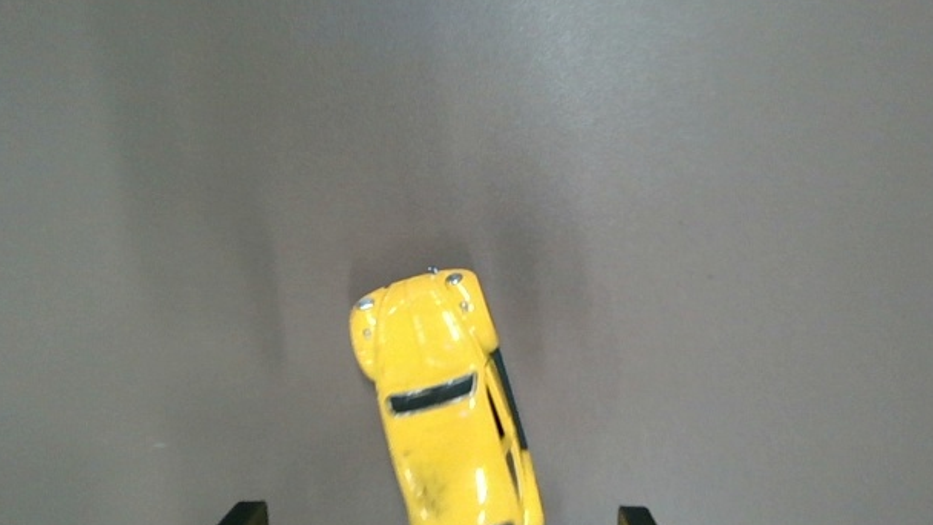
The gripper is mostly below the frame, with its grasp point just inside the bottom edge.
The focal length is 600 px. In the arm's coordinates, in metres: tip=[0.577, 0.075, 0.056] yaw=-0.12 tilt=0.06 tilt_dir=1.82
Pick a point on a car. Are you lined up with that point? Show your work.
Car: at (447, 418)
Going straight down, the gripper lands at: (453, 487)
Error right in the image ≈ -0.002 m
Error up in the image ≈ 0.022 m
Image right, in the arm's axes = (cos(yaw), sin(yaw)) = (cos(-0.12), sin(-0.12)) = (0.993, -0.120)
Image up, in the arm's axes = (-sin(yaw), cos(yaw)) = (0.120, 0.993)
Move = error right × image right + error up × image up = -0.002 × (0.993, -0.120) + 0.022 × (0.120, 0.993) = (0.001, 0.022) m
New position = tip + move = (0.577, 0.075) + (0.001, 0.022) = (0.578, 0.097) m
Length of the move = √(0.001² + 0.022²) = 0.022 m
Lined up (within 0.02 m)? 0.022 ≥ 0.02, so no
